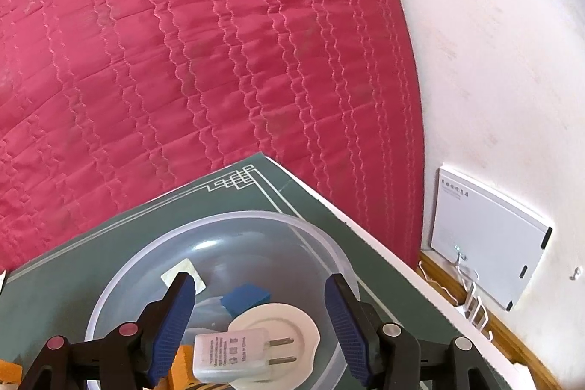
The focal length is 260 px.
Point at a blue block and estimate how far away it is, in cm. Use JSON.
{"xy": [247, 297], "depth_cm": 18.9}
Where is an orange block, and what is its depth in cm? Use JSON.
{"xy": [183, 372], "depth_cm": 14.0}
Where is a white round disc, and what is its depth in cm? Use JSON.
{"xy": [292, 321], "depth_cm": 15.8}
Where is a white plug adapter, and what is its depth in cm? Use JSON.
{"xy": [230, 355], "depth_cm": 12.8}
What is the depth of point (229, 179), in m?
0.42
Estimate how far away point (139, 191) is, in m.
0.45
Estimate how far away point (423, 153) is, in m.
0.66
